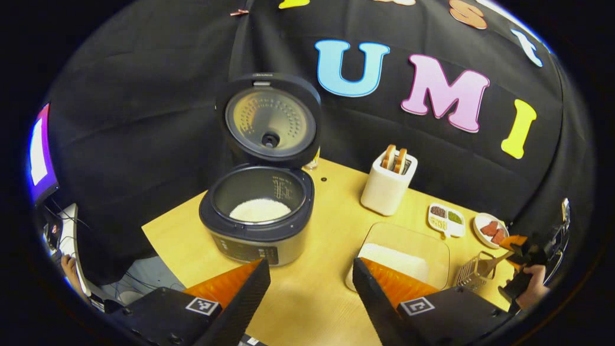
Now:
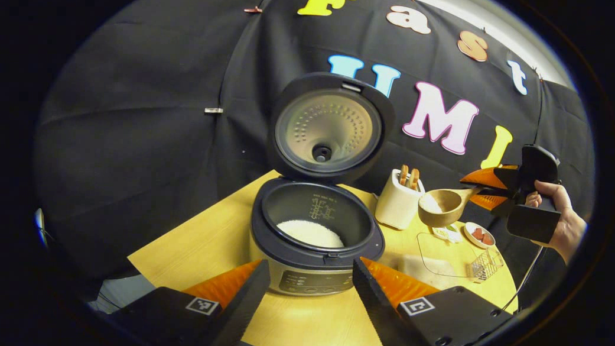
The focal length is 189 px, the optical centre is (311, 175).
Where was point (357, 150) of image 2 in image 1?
[299, 136]
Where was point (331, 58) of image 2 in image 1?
[317, 44]
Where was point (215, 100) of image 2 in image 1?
hidden
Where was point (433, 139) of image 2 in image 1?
[438, 115]
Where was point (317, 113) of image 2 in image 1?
[256, 108]
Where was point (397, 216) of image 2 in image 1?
[380, 200]
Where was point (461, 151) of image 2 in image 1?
[473, 128]
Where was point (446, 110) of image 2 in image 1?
[450, 83]
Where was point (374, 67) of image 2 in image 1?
[361, 46]
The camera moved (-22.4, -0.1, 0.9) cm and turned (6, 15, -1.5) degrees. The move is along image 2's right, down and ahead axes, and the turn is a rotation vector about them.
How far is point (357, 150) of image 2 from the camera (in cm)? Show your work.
Match in image 1: (299, 136)
Lens distortion: too large to triangulate
Estimated depth ≈ 38.6 cm
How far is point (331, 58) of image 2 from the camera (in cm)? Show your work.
Match in image 1: (317, 44)
Lens distortion: too large to triangulate
Estimated depth ≈ 71.1 cm
